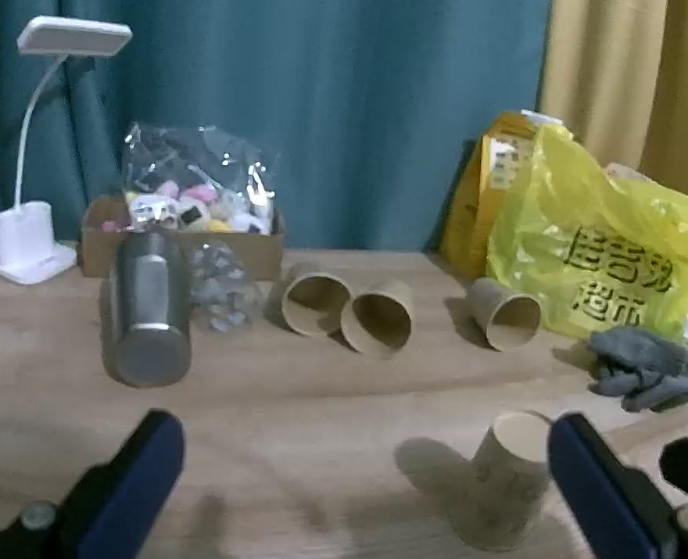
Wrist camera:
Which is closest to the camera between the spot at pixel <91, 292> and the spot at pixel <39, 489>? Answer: the spot at pixel <39, 489>
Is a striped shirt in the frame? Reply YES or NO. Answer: NO
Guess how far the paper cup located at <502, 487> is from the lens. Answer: approx. 10.9 in
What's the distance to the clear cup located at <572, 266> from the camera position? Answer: clear cup not visible
